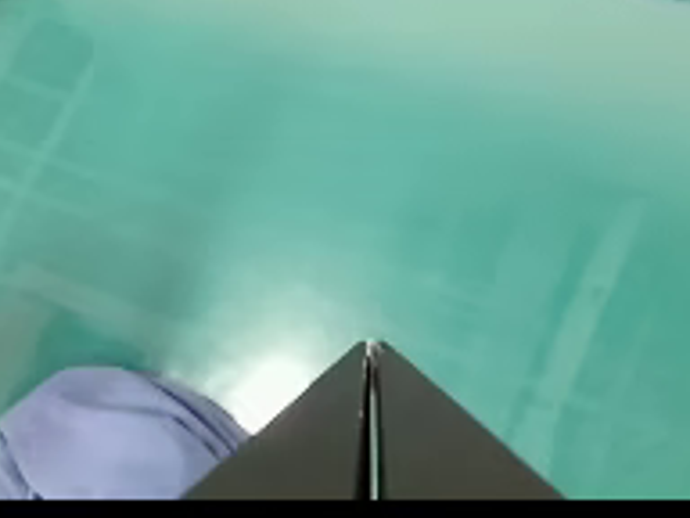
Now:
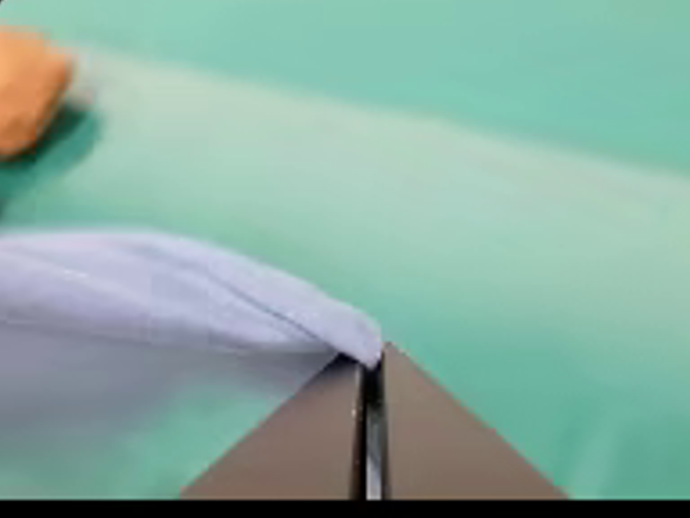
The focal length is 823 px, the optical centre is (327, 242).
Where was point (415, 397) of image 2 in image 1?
on the gripper
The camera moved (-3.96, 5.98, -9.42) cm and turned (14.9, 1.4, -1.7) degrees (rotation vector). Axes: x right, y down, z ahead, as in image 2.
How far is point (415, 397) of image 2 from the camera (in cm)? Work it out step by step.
In image 1: it moves with the camera, so can't triangulate
Depth ≈ 13.9 cm
